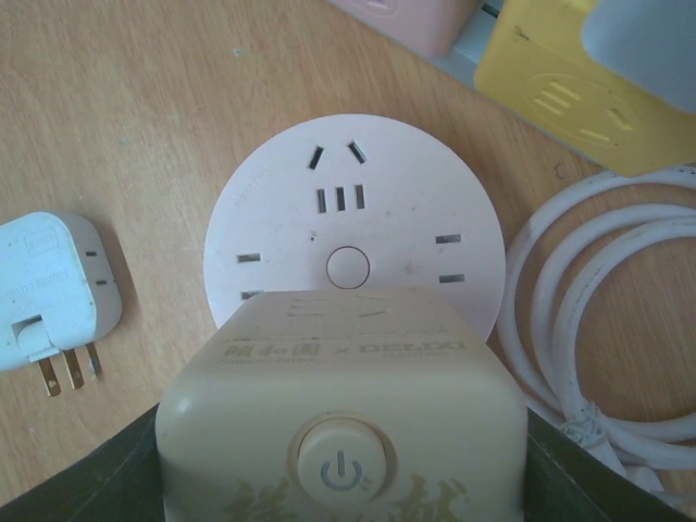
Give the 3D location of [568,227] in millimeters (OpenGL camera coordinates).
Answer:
(83, 11, -157)

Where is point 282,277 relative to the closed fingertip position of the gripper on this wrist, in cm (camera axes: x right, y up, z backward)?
(-2.2, 2.7, -4.8)

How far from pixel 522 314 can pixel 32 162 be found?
0.705 feet

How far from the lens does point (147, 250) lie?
0.180m

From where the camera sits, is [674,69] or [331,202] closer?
[674,69]

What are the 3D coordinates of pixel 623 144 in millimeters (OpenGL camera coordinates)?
(75, 31, -114)

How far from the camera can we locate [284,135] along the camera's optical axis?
141 millimetres

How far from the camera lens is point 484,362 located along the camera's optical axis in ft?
0.206

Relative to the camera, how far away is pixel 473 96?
0.159 metres

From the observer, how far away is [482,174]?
6.31 inches

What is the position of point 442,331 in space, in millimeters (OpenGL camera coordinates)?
(17, -13, -74)

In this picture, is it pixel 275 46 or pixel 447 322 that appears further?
pixel 275 46

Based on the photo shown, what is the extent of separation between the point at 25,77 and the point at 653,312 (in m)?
0.272

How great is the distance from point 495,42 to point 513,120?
54 mm

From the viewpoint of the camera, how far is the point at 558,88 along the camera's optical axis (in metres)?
0.108

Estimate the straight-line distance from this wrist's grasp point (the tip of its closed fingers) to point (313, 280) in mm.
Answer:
55

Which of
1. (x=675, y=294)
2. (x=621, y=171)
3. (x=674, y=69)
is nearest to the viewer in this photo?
(x=674, y=69)

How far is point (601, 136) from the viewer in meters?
0.116

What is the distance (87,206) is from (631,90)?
0.196 metres

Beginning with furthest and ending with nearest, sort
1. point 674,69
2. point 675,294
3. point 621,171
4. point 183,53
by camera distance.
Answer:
point 183,53
point 675,294
point 621,171
point 674,69

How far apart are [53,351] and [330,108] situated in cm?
15.0

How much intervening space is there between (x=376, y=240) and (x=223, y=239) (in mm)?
52

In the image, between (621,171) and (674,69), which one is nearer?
(674,69)

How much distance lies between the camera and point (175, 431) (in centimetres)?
5.9

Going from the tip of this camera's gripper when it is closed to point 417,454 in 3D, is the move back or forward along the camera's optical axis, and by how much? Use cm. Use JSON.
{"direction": "back", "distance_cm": 3.7}

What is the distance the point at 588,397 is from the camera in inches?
6.25

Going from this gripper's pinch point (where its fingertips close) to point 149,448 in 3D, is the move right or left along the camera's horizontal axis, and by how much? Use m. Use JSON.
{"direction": "left", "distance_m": 0.029}
